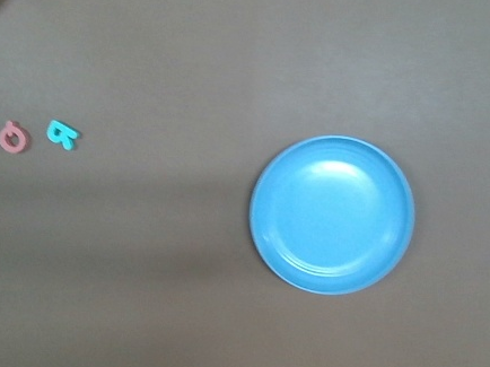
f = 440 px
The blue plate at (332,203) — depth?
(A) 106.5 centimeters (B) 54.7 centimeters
B
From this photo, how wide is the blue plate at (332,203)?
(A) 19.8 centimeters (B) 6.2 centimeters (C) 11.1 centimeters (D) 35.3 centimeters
A
